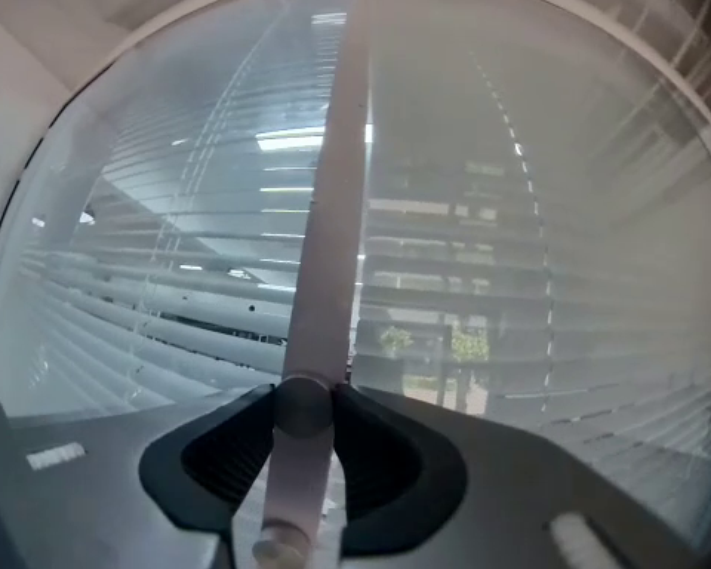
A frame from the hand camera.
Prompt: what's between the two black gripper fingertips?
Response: A long pinkish-grey bar with a round knob-like piece on it is between them.

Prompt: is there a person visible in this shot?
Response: No, nobody in view.

Prompt: Along the viewing direction, how far away is the point at (317,348)?
Response: Approx. 4.2 inches.

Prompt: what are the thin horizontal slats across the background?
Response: They look like window blinds.

